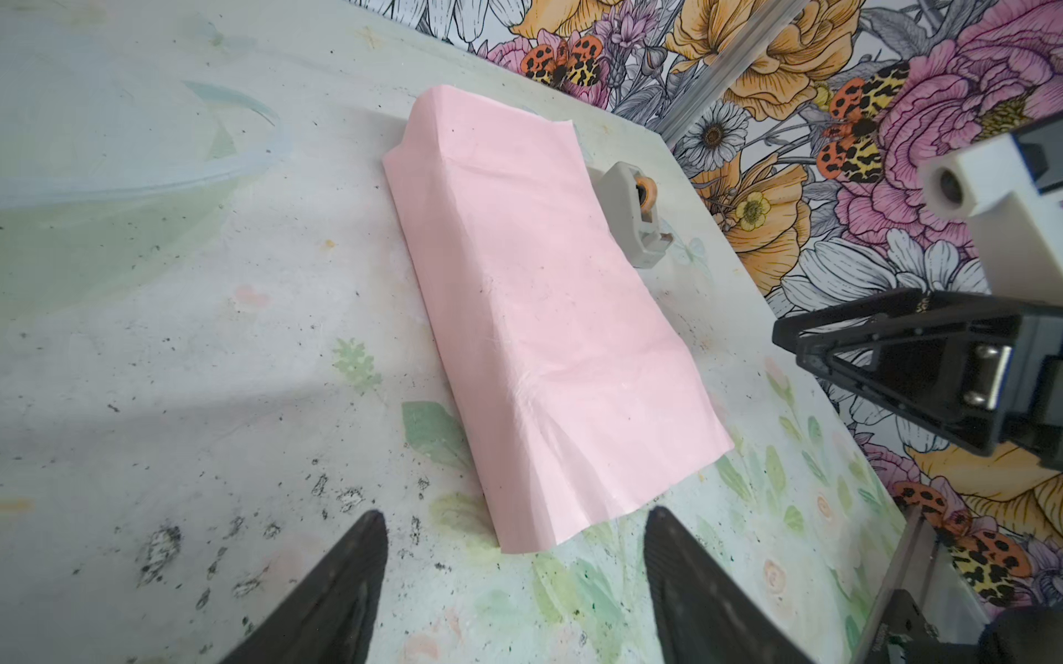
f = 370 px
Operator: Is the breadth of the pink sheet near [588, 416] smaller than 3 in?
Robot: no
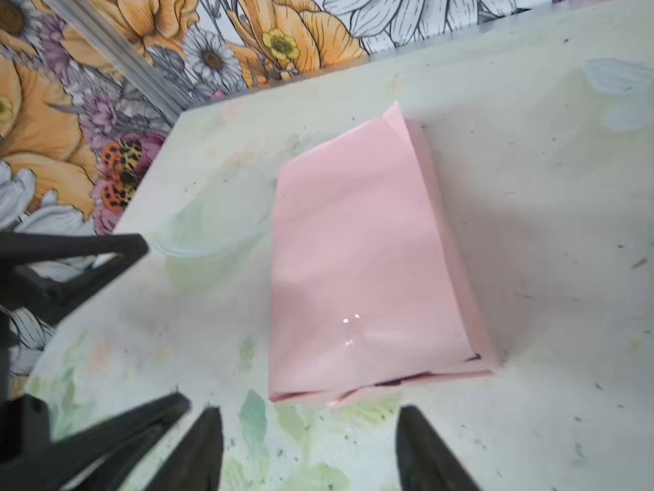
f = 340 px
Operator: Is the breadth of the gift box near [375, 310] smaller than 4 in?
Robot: no
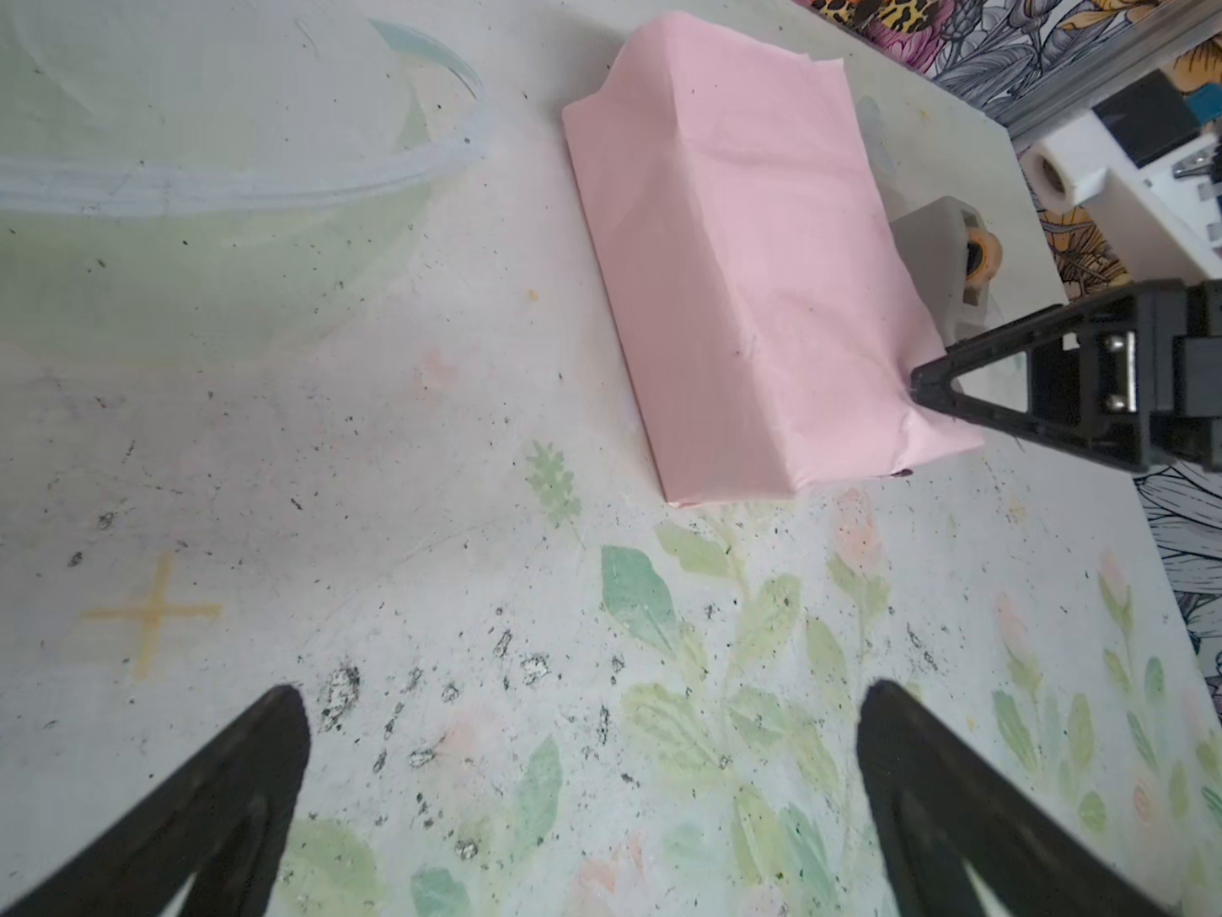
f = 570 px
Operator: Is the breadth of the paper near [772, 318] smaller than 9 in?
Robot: yes
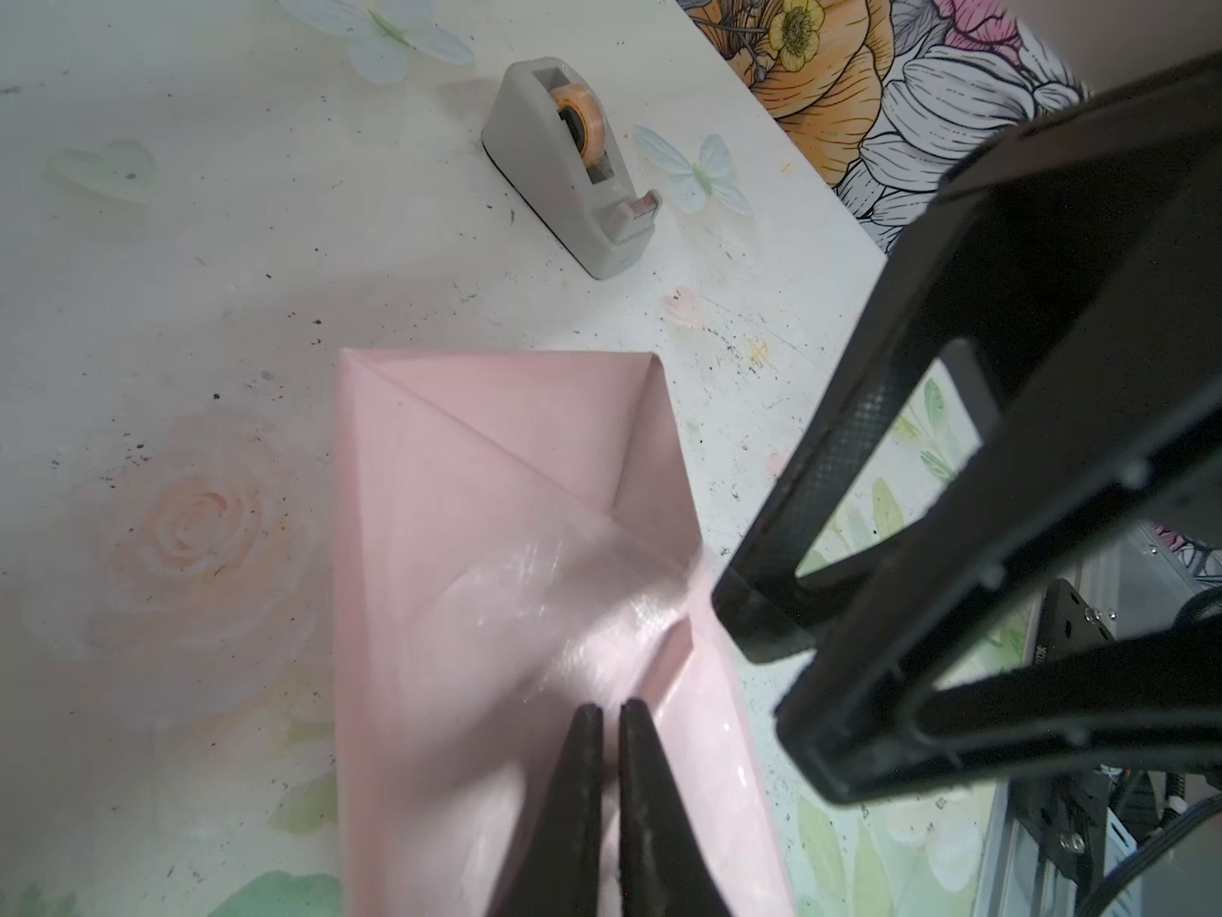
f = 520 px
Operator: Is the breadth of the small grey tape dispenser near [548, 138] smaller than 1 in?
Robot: no
